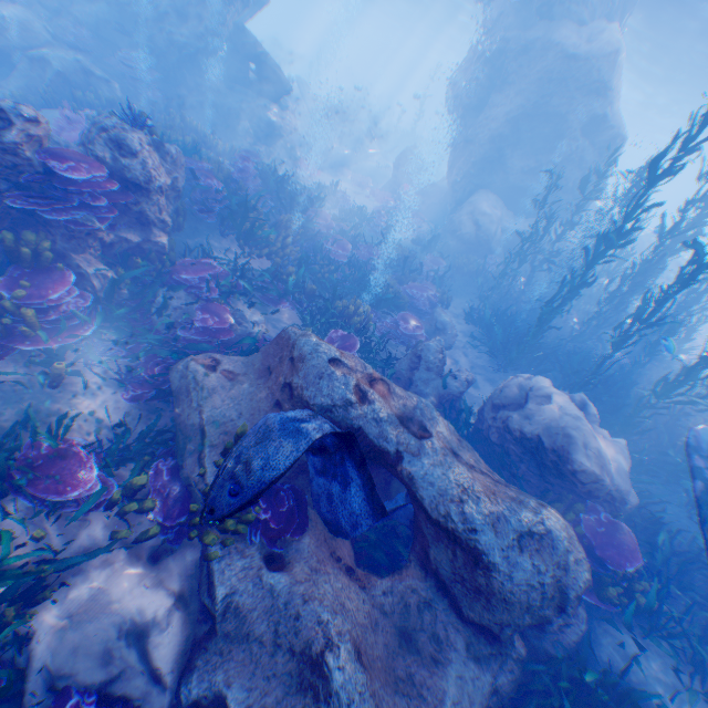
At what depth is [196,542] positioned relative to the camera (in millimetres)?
5203

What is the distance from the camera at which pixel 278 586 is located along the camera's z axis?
437 centimetres

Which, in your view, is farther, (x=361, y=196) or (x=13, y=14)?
(x=361, y=196)

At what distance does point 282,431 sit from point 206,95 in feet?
62.1

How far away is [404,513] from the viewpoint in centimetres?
619

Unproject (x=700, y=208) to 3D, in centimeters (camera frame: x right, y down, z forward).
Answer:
(1188, -498, 1212)

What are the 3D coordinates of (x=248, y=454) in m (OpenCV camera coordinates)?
(-1.06, 1.00, 3.54)

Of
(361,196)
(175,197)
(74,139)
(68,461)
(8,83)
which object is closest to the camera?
(68,461)

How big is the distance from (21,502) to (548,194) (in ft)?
48.1

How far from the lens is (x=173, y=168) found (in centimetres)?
788

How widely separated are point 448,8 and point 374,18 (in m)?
28.1

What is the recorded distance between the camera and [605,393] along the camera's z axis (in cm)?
1050

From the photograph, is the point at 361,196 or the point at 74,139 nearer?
the point at 74,139

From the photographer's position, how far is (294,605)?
13.8 ft

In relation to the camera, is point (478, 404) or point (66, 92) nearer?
point (478, 404)

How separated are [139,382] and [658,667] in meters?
9.82

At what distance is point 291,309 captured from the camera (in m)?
9.61

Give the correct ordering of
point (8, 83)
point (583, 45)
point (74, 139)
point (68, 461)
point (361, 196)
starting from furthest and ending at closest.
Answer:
point (361, 196) > point (583, 45) > point (8, 83) > point (74, 139) > point (68, 461)

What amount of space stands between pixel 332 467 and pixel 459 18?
147ft

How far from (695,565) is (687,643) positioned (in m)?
2.24

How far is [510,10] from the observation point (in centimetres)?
1642

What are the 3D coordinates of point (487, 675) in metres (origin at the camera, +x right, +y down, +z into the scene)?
(1.73, 4.18, 4.61)

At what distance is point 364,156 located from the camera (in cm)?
3002
